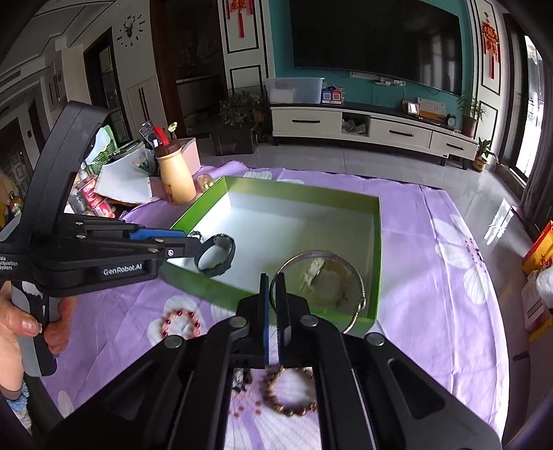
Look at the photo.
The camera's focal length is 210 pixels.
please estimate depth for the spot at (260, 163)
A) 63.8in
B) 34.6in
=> A
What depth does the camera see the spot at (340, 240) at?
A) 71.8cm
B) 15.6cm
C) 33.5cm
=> C
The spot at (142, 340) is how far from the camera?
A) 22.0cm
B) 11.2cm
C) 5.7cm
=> A
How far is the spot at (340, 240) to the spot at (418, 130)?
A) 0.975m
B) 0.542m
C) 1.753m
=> C
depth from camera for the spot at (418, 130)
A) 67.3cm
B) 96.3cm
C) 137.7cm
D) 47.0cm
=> C
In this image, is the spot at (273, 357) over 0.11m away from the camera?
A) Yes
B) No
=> A
